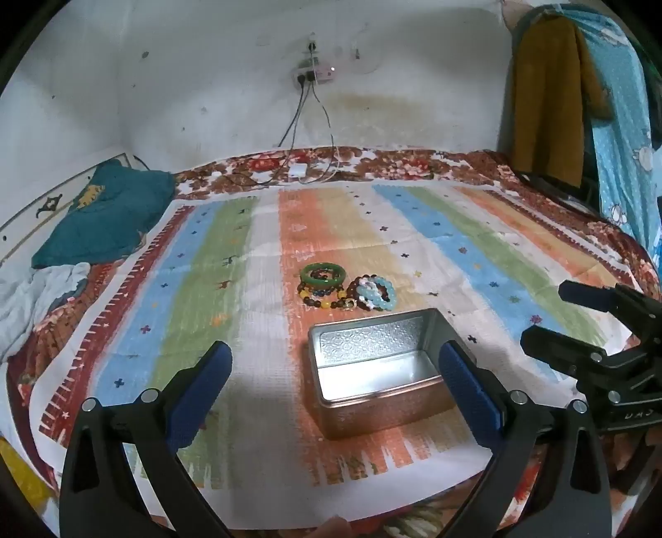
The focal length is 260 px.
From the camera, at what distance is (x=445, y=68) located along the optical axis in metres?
0.905

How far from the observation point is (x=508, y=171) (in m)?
1.023

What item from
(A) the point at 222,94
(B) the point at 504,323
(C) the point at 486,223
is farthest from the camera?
(A) the point at 222,94

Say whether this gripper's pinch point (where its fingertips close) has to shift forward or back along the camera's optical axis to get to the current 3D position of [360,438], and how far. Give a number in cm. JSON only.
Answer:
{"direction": "forward", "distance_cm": 7.2}

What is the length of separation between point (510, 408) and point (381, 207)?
0.675 metres

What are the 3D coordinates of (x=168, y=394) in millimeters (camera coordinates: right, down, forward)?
(-56, 40, 64)

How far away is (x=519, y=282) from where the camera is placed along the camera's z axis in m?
0.402

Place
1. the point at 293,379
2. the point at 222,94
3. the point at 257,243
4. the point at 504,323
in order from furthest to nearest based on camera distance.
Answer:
1. the point at 222,94
2. the point at 257,243
3. the point at 504,323
4. the point at 293,379

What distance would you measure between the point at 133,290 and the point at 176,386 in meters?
0.472

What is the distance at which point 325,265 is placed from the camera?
0.447 metres

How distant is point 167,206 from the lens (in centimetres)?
73.5

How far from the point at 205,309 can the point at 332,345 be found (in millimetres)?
219

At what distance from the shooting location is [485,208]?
739mm

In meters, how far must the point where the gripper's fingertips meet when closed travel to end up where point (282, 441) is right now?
0.149

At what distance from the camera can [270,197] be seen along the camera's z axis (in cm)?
76.1

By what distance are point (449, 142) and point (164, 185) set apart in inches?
54.56

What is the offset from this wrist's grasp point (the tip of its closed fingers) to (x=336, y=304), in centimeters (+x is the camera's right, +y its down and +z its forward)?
(0.2, 1.1, 23.9)

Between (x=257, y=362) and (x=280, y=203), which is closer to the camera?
(x=257, y=362)

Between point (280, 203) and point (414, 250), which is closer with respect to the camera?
point (414, 250)

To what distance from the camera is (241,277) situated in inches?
16.68

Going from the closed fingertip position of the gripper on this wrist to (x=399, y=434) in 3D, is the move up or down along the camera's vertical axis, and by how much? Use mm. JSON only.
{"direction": "down", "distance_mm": 120}

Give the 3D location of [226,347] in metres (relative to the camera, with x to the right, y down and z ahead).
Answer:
(-0.048, 0.033, 0.103)

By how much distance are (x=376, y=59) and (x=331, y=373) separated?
128.4 cm

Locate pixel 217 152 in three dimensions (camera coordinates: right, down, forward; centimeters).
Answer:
(-56.1, -57.2, 101.6)

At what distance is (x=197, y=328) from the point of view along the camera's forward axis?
32.0 cm

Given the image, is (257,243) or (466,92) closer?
(257,243)

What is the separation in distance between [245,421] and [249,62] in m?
1.278
